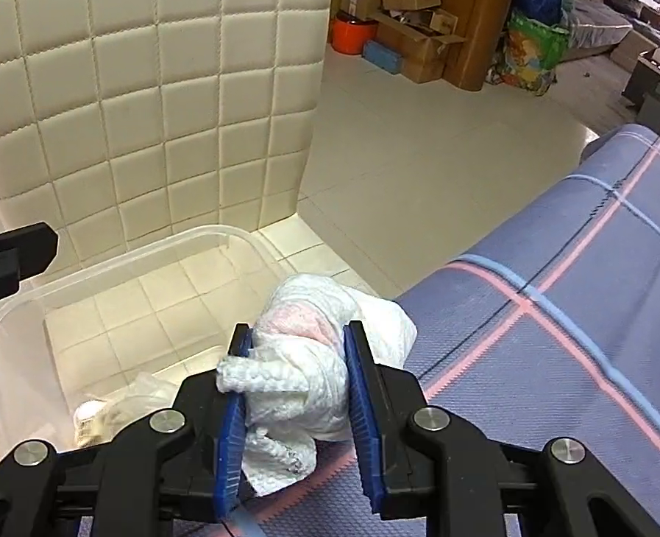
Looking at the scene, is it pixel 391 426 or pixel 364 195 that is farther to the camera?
pixel 364 195

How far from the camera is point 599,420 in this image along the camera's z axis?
0.175 m

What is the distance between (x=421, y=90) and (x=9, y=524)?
7.136 ft

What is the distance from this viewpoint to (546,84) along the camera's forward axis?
7.344 ft

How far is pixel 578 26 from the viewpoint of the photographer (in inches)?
96.97

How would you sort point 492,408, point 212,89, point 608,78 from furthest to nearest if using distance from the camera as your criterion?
point 608,78 > point 212,89 > point 492,408

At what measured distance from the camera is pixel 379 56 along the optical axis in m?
2.053

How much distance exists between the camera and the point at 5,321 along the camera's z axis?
0.299m

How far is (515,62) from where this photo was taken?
2145 mm

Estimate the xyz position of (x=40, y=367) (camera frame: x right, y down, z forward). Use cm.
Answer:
(-28.9, 10.9, 38.3)

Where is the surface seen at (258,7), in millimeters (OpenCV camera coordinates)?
(-67, -252, 383)

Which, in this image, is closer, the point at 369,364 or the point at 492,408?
the point at 369,364

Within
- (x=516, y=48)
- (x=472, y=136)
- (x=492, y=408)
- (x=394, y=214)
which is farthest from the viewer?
(x=516, y=48)

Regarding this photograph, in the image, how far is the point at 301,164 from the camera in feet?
1.894

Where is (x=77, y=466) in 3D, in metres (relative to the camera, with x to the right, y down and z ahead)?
(-0.047, 0.039, 0.070)

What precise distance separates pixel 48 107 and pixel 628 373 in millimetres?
460

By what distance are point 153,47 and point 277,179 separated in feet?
0.835

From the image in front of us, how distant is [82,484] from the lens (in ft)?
0.217

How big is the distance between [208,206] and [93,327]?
0.675 ft

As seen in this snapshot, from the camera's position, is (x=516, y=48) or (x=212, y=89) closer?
(x=212, y=89)

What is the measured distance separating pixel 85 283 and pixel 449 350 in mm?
304

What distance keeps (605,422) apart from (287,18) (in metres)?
0.436

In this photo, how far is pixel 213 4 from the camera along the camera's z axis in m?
0.358
